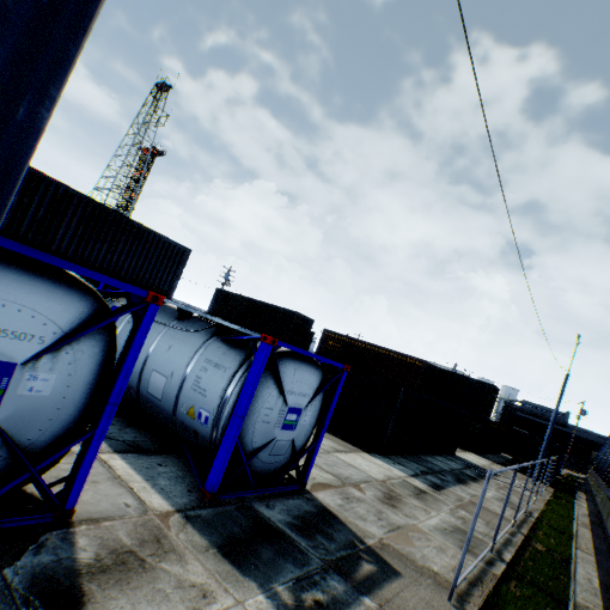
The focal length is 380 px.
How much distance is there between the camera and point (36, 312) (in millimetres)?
4284

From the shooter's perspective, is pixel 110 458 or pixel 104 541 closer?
pixel 104 541

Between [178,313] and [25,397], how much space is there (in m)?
5.02

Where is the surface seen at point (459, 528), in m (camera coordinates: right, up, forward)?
(4.18, -6.02, 9.77)

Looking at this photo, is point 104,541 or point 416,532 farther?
point 416,532

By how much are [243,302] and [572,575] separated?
33.9 metres

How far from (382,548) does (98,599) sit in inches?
199

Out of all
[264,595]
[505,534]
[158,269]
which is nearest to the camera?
[264,595]

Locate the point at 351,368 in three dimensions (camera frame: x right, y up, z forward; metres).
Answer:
(2.18, -3.03, 17.53)

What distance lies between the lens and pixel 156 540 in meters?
5.01

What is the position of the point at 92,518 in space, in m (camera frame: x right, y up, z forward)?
(-2.75, -2.80, 5.03)

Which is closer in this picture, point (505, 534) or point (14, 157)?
point (14, 157)

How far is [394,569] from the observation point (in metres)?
6.32

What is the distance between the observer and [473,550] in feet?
27.8

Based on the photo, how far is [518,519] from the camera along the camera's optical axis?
13.0 m

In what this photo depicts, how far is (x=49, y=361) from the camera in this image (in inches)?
173

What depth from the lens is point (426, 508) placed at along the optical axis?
10423mm

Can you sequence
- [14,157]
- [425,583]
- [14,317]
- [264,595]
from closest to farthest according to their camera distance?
[14,157]
[14,317]
[264,595]
[425,583]

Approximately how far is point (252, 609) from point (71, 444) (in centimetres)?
292

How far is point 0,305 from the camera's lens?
404cm

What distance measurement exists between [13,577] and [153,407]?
15.7 feet

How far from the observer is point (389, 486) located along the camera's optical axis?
11418 mm

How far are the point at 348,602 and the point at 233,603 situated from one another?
1.71 meters
